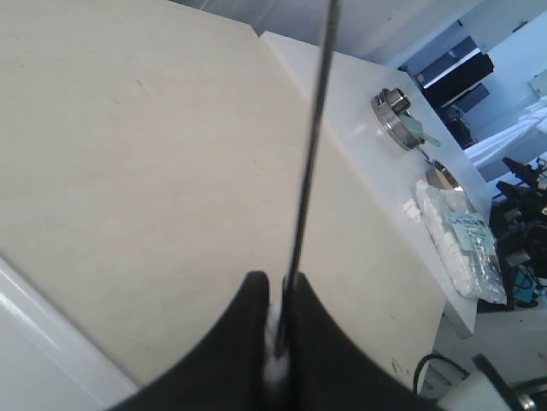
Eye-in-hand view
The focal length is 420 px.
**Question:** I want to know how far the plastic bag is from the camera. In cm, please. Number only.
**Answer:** 94.3

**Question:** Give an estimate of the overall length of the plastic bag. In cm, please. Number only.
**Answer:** 27.4

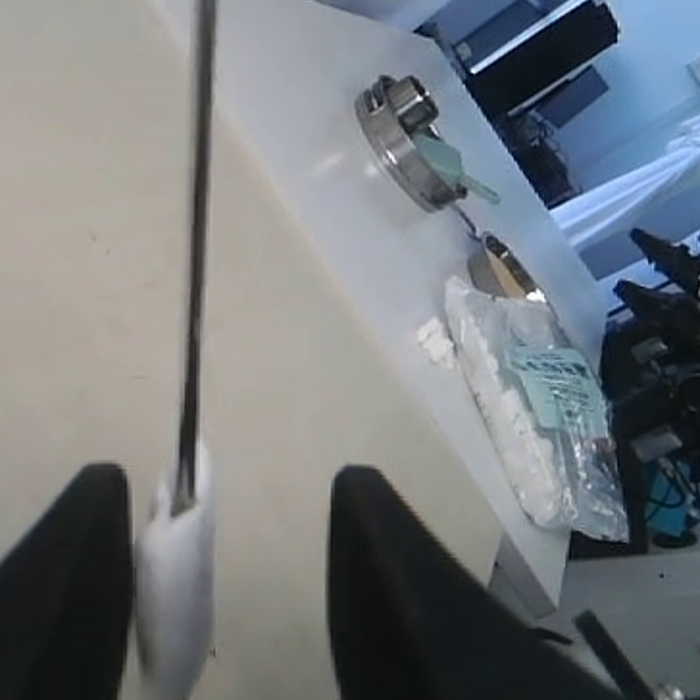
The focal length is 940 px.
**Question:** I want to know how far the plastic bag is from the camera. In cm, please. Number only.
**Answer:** 99.0

